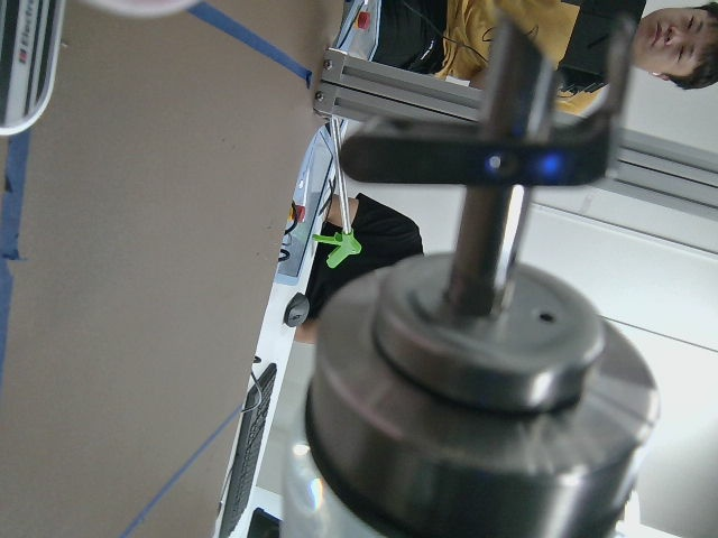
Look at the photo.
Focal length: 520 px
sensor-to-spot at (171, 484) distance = 49.8 cm
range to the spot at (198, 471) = 57.0 cm
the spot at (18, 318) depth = 23.3 cm
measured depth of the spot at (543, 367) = 11.4 cm
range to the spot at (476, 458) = 10.6 cm
